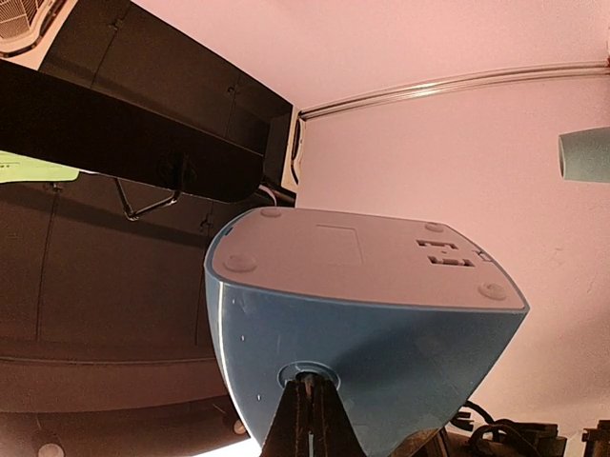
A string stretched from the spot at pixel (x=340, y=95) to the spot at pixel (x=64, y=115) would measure 36 inches.
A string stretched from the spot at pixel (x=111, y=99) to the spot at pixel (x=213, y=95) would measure 132 inches.
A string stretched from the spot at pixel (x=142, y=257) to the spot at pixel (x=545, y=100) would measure 109 inches.
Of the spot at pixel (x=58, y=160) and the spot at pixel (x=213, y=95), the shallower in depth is the spot at pixel (x=58, y=160).
